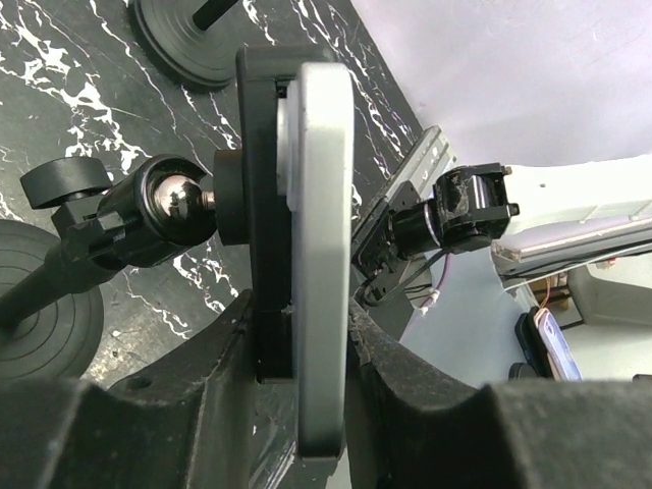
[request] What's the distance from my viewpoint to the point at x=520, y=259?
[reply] Approx. 0.817 meters.
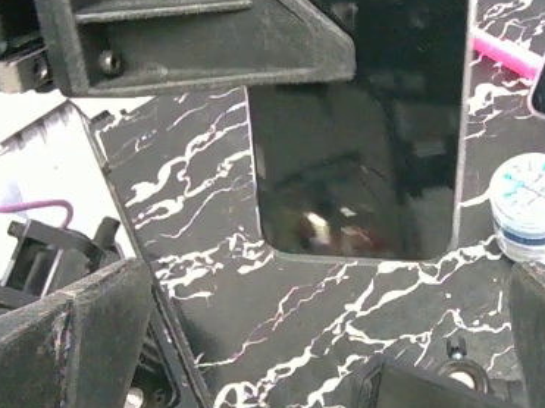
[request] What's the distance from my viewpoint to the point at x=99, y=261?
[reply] Approx. 0.520 meters.
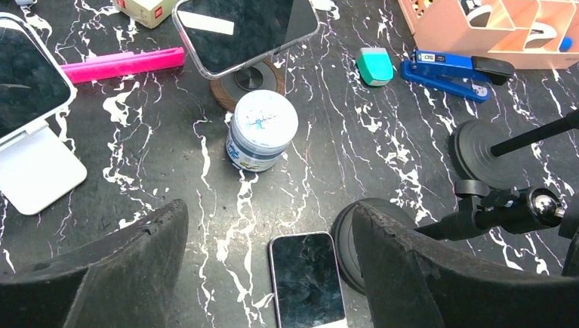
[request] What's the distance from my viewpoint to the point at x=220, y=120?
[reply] Approx. 0.381 meters.
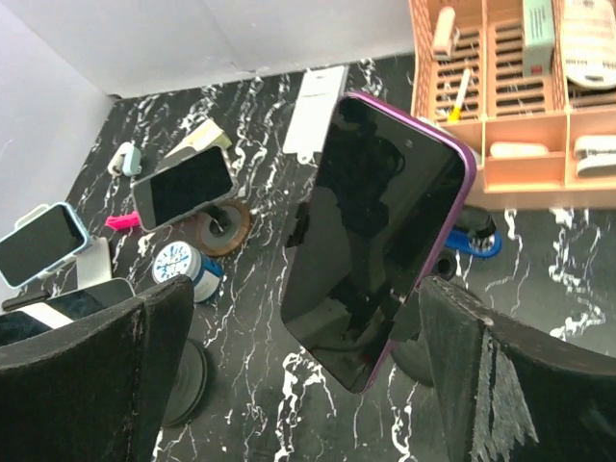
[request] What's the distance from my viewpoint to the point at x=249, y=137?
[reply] Approx. 0.715 meters.
